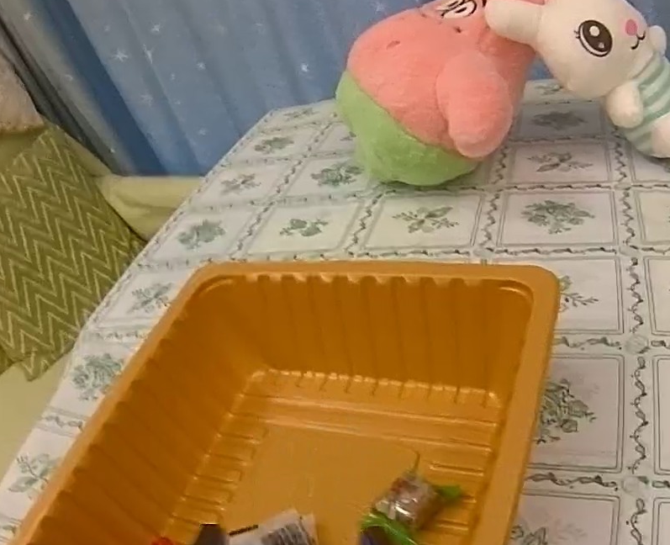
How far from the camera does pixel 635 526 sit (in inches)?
9.49

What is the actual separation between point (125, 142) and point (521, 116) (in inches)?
39.60

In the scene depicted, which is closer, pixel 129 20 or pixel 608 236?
pixel 608 236

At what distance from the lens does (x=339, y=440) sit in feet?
1.085

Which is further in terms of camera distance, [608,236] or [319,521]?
[608,236]

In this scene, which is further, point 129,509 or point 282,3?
point 282,3

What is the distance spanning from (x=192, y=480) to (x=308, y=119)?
50.0cm

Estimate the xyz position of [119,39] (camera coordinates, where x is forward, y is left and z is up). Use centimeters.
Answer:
(118.1, 42.4, 49.3)

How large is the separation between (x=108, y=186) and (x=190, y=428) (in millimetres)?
1035

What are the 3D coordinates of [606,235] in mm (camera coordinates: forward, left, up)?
(403, -184, 31)

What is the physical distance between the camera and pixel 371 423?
33.4cm

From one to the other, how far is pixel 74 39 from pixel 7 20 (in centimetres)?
17.3

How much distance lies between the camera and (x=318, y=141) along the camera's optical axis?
66.3 centimetres

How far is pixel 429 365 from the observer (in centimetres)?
33.8

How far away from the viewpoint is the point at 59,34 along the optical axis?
3.930ft

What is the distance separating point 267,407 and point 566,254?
0.217 m

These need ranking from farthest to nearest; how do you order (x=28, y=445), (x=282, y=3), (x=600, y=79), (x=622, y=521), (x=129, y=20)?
1. (x=129, y=20)
2. (x=282, y=3)
3. (x=600, y=79)
4. (x=28, y=445)
5. (x=622, y=521)

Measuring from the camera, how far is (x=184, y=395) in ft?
1.124

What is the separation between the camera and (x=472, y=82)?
0.426 metres

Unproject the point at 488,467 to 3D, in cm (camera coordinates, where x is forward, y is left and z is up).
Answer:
(28.8, -7.6, -9.2)

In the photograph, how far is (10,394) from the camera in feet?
3.426

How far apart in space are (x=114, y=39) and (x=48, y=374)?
27.06 inches

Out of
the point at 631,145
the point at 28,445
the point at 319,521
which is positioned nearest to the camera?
the point at 319,521
